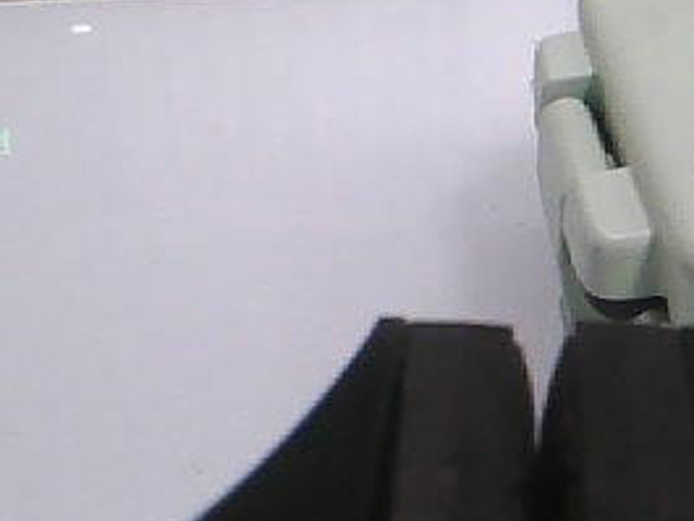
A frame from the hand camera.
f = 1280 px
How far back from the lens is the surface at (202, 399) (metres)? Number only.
0.483

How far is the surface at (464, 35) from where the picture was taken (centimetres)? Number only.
81.7

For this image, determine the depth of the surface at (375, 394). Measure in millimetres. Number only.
104

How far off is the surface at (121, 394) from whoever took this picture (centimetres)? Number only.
49.2

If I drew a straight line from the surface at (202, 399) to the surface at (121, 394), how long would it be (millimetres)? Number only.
31

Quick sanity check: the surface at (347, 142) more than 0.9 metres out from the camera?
No.

